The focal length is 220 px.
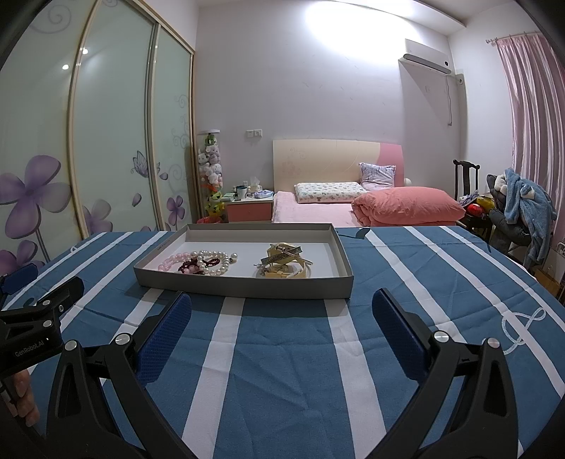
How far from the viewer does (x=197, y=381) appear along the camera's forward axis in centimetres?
15.2

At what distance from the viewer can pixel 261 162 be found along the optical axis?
224.1 centimetres

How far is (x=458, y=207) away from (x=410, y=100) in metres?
1.732

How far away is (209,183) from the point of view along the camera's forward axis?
209.9 centimetres

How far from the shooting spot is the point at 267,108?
2.049m

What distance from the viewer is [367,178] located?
2.107 meters

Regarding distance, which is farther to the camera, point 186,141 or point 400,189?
point 186,141

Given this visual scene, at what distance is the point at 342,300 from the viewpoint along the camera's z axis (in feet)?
0.868

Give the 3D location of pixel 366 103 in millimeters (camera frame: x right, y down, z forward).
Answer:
(926, -1395, 2008)

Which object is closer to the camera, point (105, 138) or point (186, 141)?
point (105, 138)

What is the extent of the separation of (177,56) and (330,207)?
2.115 meters

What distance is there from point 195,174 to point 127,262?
2086mm

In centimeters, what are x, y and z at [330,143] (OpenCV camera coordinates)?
(49.8, -89.7, 211.8)

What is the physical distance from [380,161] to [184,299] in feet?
8.070

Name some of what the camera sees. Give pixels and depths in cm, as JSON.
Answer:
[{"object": "tray", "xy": [244, 282], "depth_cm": 26.5}]

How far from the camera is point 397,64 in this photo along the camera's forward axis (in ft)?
5.897

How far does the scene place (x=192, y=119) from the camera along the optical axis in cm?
202.4

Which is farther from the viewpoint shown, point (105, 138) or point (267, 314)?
point (105, 138)
